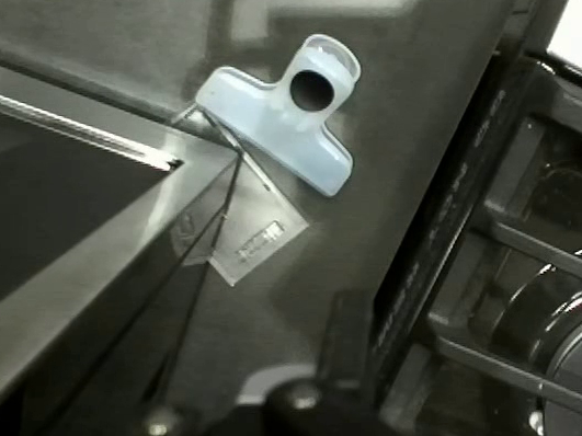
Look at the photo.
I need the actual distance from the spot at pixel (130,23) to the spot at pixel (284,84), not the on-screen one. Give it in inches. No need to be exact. 4 inches
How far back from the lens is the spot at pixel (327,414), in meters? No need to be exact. 0.11 meters
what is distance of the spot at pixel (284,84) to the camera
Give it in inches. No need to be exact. 16 inches
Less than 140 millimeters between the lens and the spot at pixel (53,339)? no
